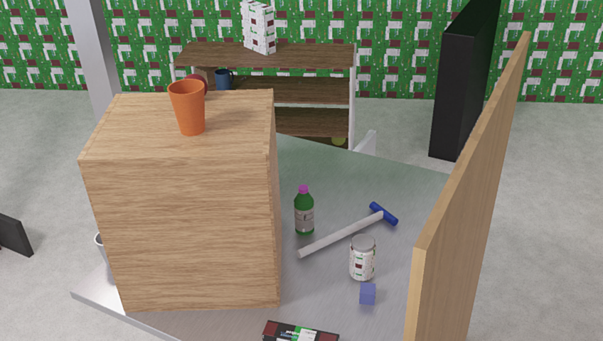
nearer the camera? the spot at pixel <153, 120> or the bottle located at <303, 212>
the spot at pixel <153, 120>
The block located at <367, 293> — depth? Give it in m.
approximately 1.41m
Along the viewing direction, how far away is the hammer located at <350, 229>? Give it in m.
approximately 1.65m
